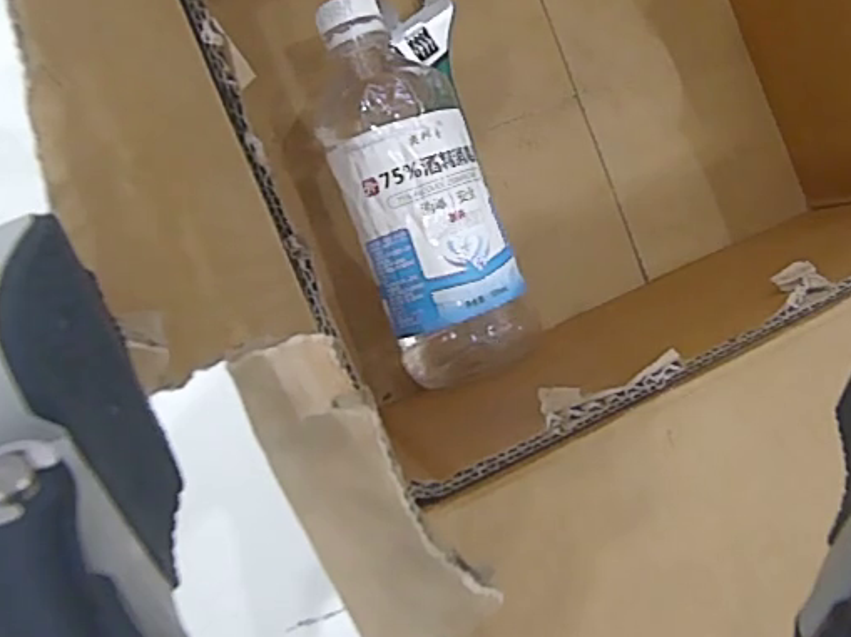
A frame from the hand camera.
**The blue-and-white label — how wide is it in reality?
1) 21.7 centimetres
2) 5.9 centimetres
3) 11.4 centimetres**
2

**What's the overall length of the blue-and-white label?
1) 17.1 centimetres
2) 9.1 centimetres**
2

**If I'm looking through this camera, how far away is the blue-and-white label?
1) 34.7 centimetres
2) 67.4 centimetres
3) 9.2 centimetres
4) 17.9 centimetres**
1

